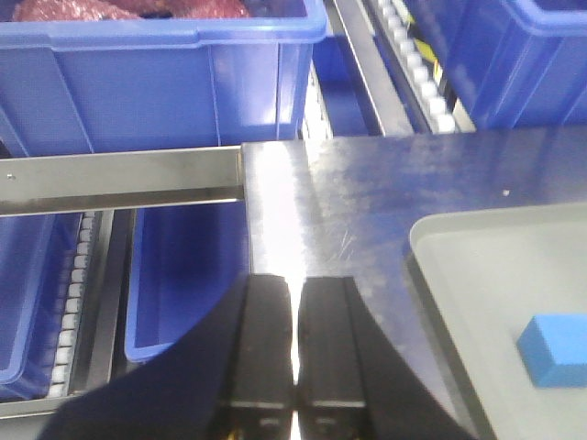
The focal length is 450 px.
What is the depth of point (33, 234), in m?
1.039
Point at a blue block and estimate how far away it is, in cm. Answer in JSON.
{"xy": [552, 348], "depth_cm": 28.3}
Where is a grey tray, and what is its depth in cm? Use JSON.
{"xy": [440, 266], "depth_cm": 37.9}
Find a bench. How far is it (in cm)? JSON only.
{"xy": [348, 203], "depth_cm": 43.7}
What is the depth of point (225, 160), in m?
0.528
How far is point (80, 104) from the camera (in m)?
0.445
